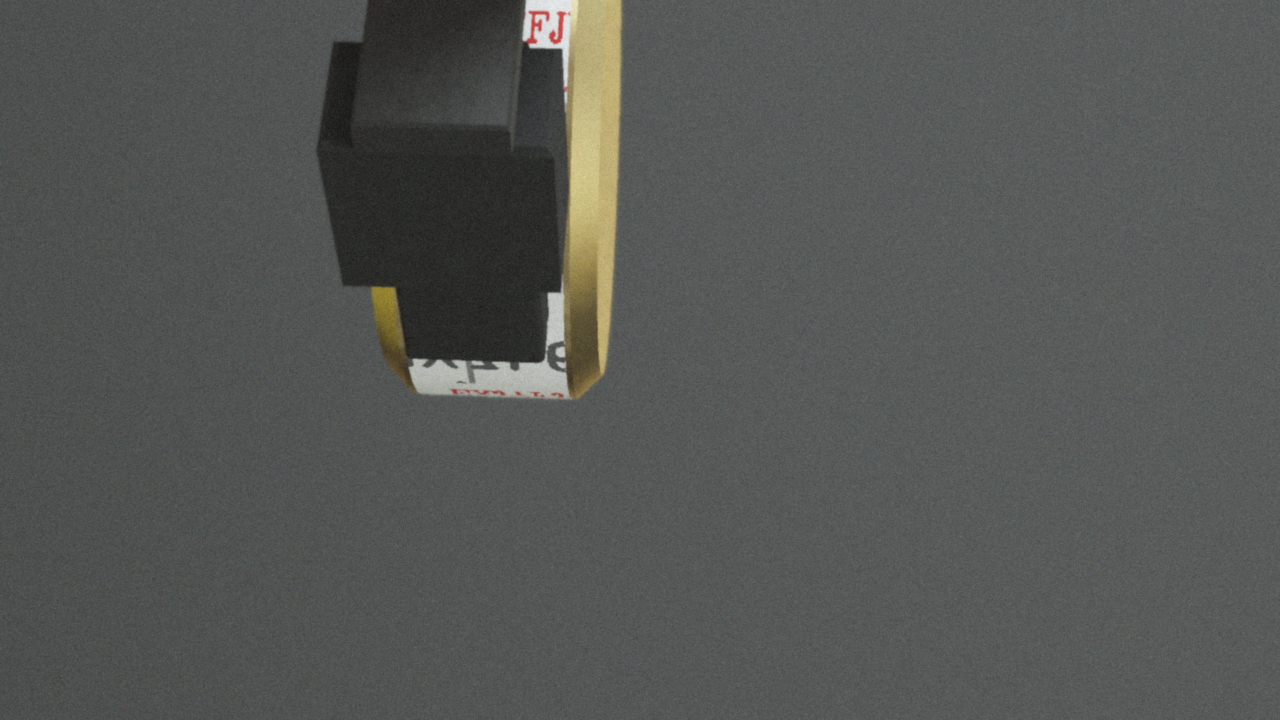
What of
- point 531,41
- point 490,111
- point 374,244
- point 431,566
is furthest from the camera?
point 431,566

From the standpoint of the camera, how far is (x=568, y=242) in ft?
1.105

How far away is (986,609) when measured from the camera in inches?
24.67

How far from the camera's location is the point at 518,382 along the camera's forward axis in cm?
36.0

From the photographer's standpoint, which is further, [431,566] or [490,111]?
[431,566]

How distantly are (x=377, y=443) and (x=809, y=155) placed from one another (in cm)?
17.0

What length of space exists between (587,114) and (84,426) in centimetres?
36.5

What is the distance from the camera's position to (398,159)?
27.7cm

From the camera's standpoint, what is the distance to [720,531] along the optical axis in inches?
25.21

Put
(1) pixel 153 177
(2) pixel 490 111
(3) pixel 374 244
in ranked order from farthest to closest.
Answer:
(1) pixel 153 177 > (3) pixel 374 244 > (2) pixel 490 111

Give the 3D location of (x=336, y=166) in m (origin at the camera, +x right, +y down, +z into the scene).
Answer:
(-0.038, -0.024, 0.279)

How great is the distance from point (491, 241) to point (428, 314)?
0.123 feet

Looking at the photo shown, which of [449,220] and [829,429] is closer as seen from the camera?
[449,220]

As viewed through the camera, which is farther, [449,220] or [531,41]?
[531,41]

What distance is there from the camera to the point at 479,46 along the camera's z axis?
276mm

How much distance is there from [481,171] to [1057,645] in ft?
1.252

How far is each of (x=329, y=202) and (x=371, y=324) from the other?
39.8 centimetres

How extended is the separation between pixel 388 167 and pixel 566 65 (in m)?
0.061

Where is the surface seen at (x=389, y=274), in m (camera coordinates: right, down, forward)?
(-0.033, -0.011, 0.298)

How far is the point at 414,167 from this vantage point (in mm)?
278

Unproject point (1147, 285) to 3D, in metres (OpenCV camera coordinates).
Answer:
(0.156, -0.023, 0.690)

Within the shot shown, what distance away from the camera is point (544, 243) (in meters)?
0.291

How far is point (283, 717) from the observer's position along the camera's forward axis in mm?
608
